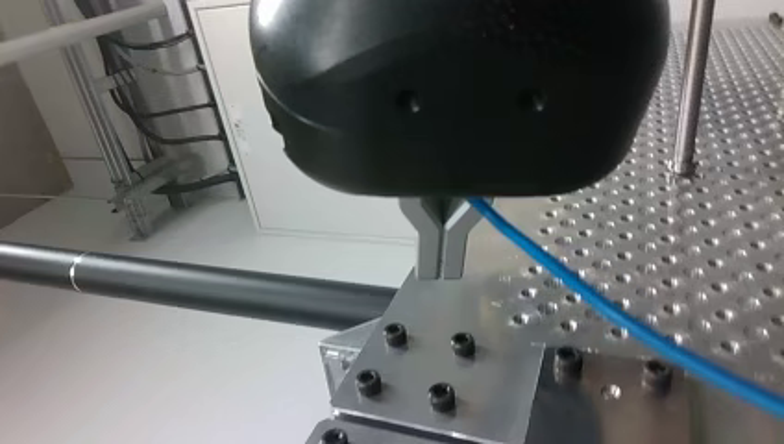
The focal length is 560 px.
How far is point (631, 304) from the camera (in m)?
0.247
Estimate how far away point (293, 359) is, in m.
1.348
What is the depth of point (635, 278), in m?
0.263
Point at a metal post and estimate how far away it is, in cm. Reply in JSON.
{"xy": [328, 304], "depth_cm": 32.7}
